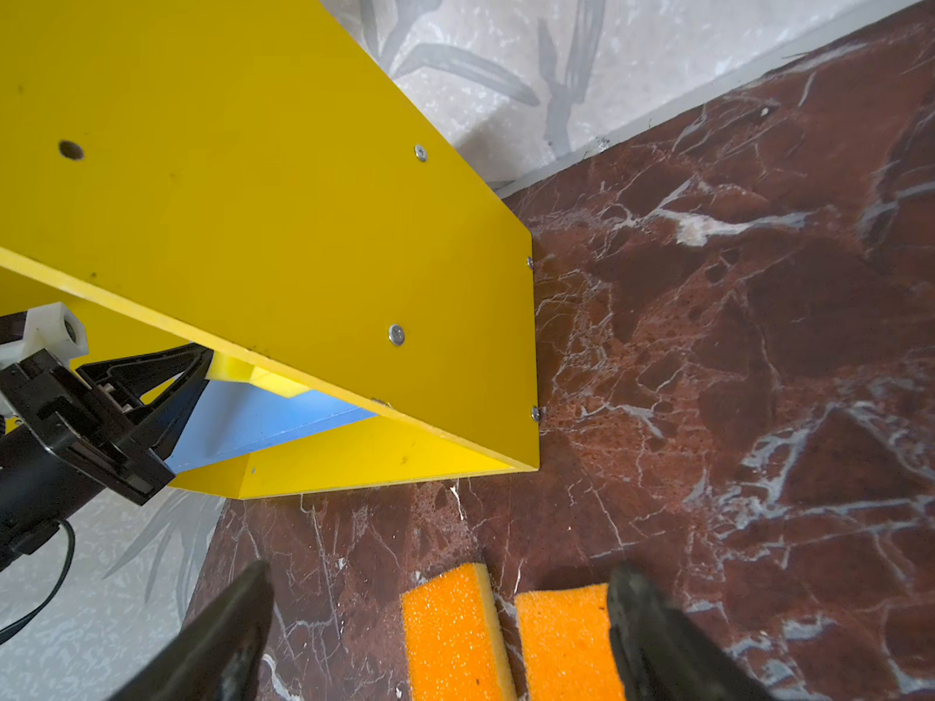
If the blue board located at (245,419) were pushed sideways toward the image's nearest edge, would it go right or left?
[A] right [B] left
B
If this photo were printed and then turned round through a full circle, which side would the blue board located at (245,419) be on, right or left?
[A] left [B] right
A
